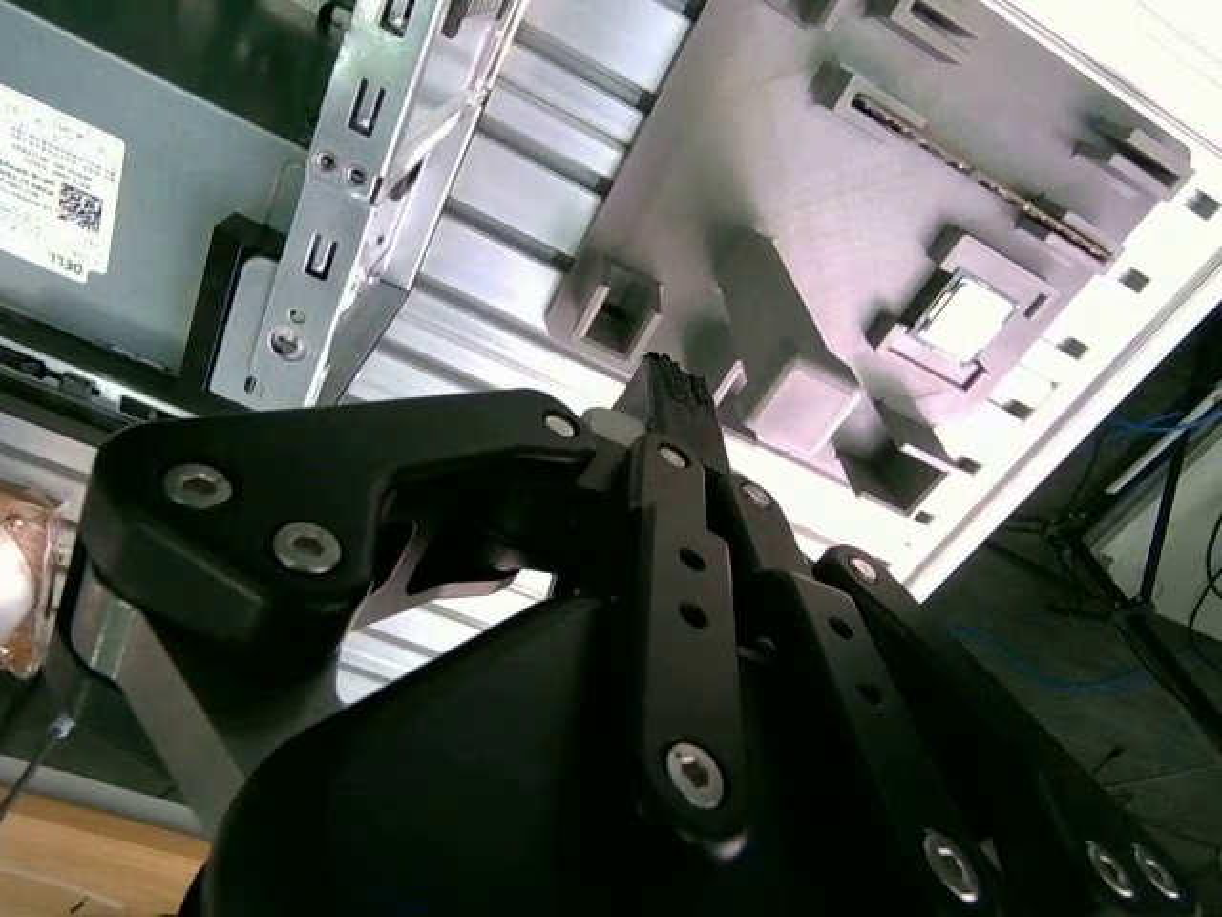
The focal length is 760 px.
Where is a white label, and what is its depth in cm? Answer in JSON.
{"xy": [62, 167], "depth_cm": 18.4}
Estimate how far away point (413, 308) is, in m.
0.372
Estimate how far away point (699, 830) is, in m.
0.061
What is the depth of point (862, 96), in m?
0.289
